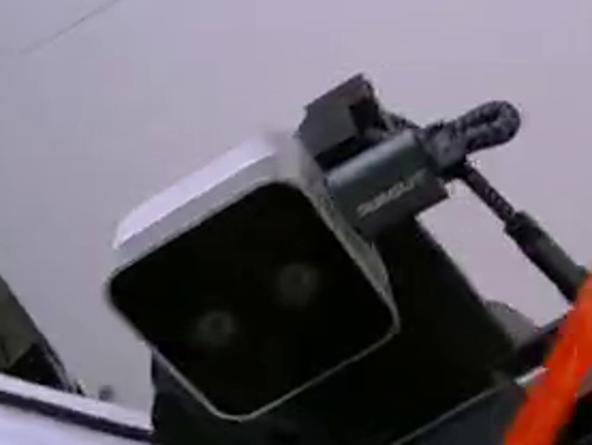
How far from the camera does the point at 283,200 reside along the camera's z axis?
146 millimetres

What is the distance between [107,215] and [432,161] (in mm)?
665

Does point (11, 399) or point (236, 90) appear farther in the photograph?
point (236, 90)

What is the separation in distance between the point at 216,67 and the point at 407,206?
0.62 m

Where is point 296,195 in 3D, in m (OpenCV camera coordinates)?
(0.000, -0.004, 0.145)

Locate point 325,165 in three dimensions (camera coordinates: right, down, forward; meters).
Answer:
(0.006, -0.011, 0.162)

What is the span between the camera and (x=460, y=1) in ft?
2.40

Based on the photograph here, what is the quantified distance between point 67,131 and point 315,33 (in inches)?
9.14

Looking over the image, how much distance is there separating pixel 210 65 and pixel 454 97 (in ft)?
0.70

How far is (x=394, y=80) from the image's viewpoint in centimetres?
75.0

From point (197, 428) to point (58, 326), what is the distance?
1.924 feet

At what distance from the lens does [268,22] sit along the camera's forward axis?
0.75m

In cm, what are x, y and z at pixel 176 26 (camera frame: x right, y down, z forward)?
(-9.9, -16.6, 75.3)

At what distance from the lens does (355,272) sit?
0.15 m

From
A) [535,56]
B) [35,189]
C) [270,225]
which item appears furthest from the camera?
[35,189]

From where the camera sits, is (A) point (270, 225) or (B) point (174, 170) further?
(B) point (174, 170)

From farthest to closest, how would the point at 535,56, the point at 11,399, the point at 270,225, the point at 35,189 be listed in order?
the point at 35,189, the point at 535,56, the point at 11,399, the point at 270,225

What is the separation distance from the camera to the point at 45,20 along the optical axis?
0.76 meters

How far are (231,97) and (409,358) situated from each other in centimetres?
60.6

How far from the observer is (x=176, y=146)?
2.542 ft

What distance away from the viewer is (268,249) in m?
0.15

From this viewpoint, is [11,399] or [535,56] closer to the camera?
[11,399]

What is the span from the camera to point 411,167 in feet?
0.51
